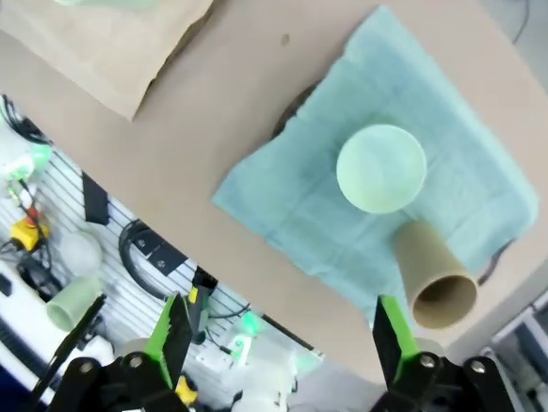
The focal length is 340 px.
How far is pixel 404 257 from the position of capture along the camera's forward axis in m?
0.421

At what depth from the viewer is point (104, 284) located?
781mm

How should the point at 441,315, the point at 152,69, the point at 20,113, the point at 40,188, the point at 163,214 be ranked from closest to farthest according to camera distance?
the point at 441,315 → the point at 152,69 → the point at 163,214 → the point at 20,113 → the point at 40,188

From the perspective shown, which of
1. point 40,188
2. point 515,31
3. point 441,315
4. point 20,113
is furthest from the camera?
point 515,31

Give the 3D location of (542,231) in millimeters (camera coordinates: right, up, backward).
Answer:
(470, -44, -466)

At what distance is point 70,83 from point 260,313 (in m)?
0.606

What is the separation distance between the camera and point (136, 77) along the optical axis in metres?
0.430

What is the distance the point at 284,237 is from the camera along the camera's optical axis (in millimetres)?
492

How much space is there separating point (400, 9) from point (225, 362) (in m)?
0.820

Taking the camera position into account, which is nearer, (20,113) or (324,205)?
(324,205)

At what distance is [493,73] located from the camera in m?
0.386

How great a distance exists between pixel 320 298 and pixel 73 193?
581 millimetres

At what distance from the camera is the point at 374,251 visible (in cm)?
50.2

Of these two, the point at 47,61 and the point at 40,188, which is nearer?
the point at 47,61

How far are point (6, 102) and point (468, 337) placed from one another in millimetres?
2277

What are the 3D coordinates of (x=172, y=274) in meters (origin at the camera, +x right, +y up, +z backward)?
(-0.228, -0.155, -0.738)

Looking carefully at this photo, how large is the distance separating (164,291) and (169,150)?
413 mm

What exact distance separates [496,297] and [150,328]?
2.666 feet

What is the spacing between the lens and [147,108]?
0.460 m

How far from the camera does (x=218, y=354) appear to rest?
0.798 meters

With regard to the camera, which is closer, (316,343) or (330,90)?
(330,90)

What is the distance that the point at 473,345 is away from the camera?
168.7 cm

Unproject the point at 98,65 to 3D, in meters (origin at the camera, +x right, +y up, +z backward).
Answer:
(-0.259, 0.207, -0.429)
